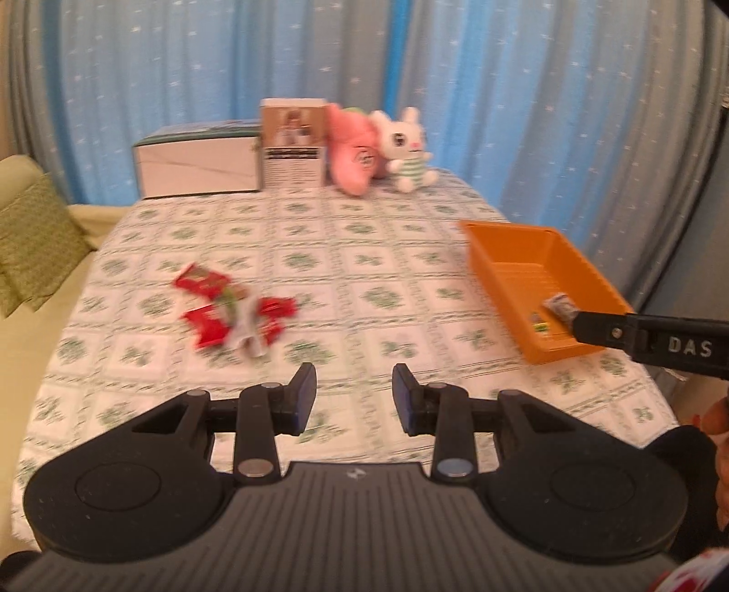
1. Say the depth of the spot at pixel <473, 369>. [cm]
36.1 centimeters
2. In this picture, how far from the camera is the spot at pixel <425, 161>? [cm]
71.8 centimeters
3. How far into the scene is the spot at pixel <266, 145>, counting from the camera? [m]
0.635 meters
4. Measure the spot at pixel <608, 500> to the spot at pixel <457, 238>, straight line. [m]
0.578 meters
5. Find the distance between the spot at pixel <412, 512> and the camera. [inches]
1.9 inches
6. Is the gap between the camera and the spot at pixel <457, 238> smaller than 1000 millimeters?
yes
